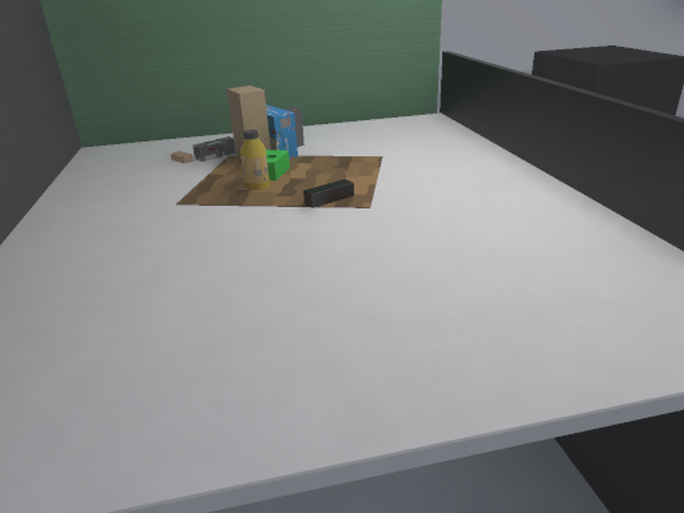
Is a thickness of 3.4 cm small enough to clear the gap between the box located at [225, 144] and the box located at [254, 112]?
yep

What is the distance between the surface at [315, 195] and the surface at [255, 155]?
about 17.8 cm

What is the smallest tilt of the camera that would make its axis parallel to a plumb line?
about 62°

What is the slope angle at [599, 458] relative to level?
about 90°

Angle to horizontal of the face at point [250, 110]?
about 90°

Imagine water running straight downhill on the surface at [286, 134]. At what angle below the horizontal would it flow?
about 90°

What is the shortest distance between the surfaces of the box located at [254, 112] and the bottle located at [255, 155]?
about 11.9 cm

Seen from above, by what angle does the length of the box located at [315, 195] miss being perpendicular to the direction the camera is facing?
about 34°

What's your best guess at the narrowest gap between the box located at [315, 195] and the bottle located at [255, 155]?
about 13.5 cm

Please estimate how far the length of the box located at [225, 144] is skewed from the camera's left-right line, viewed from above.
about 40°

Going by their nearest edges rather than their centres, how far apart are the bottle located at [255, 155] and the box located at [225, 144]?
about 24.1 cm

